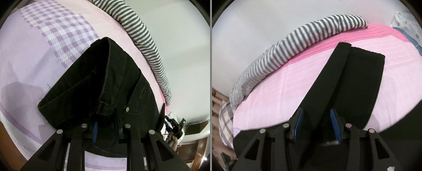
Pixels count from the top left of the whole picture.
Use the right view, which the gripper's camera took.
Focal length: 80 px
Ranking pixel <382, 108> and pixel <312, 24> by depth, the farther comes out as pixel <312, 24>.
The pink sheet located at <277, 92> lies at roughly 23.1 centimetres from the camera.
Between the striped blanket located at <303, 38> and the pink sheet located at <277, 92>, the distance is 19.2 centimetres.
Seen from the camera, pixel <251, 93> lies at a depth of 31.9 centimetres.
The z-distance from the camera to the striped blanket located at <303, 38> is 22.3 centimetres.
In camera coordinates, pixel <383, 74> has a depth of 13.0 centimetres.
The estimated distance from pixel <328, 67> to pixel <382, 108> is 14.1 centimetres.
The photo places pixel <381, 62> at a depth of 13.8 centimetres.
